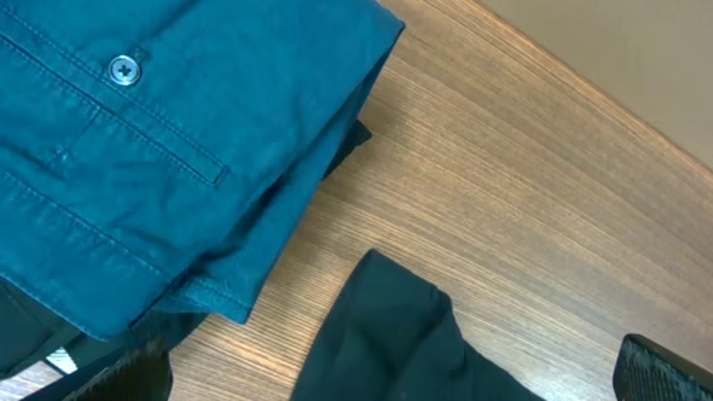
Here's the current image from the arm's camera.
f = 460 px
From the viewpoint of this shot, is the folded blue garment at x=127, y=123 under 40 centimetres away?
Yes.
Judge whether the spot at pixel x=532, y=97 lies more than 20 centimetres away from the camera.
Yes.
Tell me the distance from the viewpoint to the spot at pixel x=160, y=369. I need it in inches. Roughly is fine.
4 inches, roughly.
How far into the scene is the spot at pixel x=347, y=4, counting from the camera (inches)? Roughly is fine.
Looks like 11 inches.
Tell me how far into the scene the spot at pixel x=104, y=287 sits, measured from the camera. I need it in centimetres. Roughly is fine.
Somewhere near 24 centimetres.
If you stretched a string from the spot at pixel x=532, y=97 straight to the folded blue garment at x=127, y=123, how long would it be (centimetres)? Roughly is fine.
Just about 36 centimetres.
